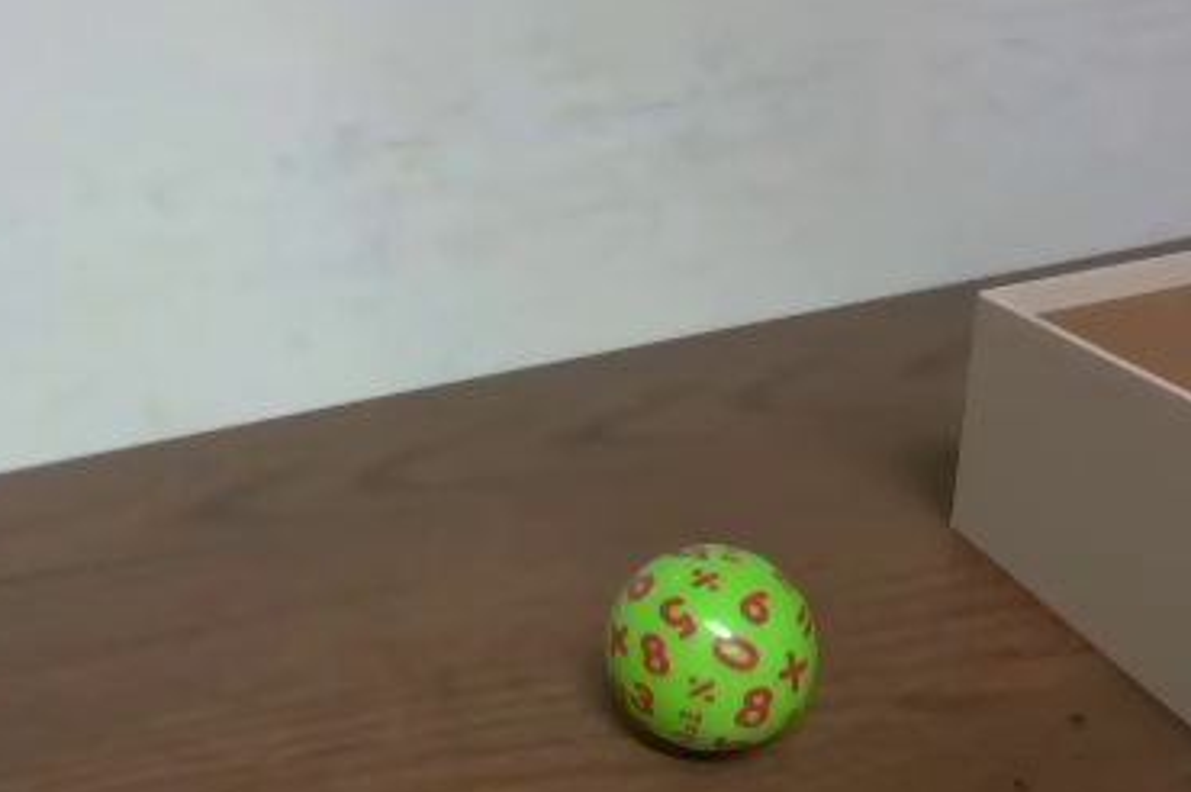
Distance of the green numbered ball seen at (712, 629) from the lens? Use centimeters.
30.9 cm.
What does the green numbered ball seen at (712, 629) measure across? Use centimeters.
Best guess: 6.3 cm.
